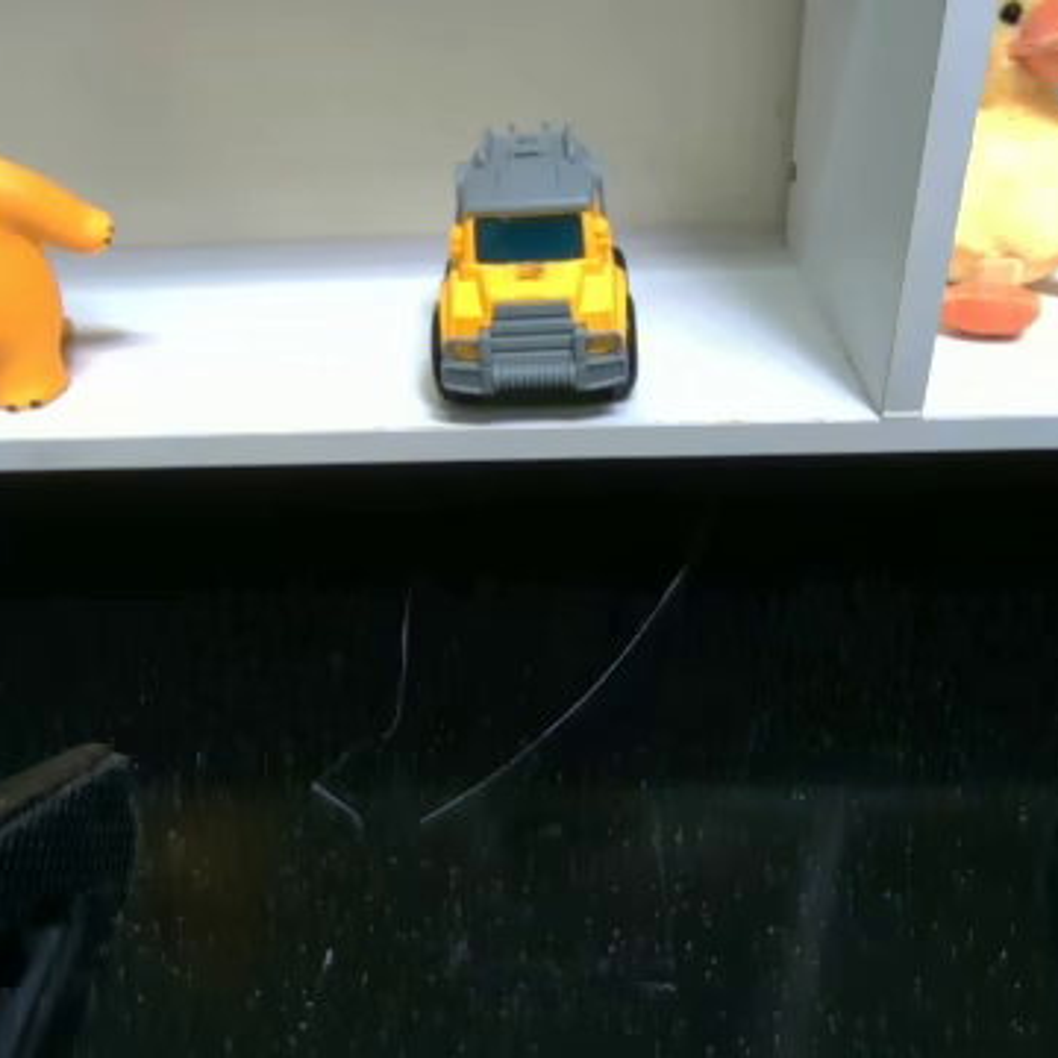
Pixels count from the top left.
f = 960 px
Which of the yellow plush duck at 1035,171 and the toy truck at 533,327 is at the front, depth-wise? The yellow plush duck at 1035,171 and the toy truck at 533,327 differ in depth, and the closer of them is the toy truck.
What is the true length of the toy truck at 533,327, not its size in pixels (m)? Taking its longest dimension, the toy truck at 533,327 measures about 0.086 m.
Let's figure out how wide the toy truck at 533,327 is. Measure in m. Width-wise, the toy truck at 533,327 comes in at 0.053 m.
